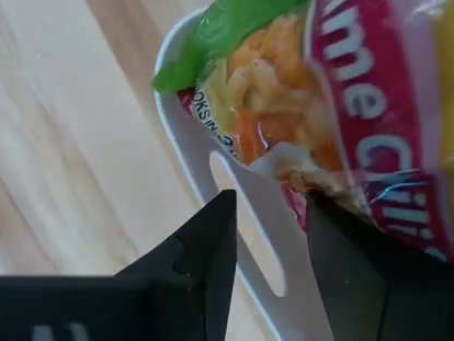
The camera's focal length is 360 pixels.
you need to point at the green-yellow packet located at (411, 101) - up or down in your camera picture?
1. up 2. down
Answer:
1
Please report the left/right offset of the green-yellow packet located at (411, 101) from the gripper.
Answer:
1.7 cm to the right
